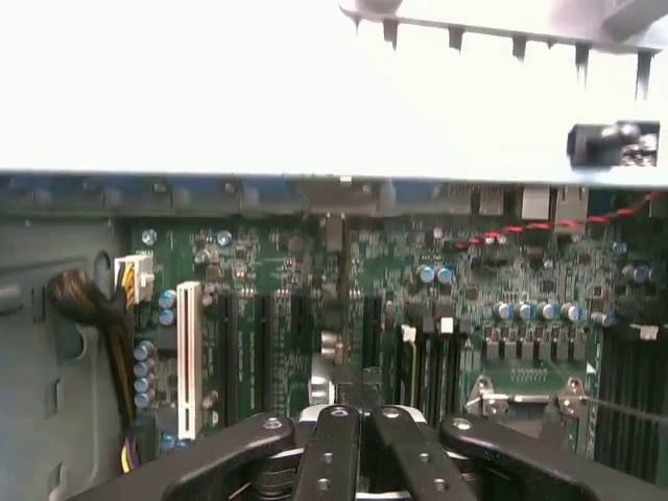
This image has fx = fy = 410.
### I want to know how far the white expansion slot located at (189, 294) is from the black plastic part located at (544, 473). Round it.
18 centimetres

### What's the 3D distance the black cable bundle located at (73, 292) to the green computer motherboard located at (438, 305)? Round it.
18 centimetres

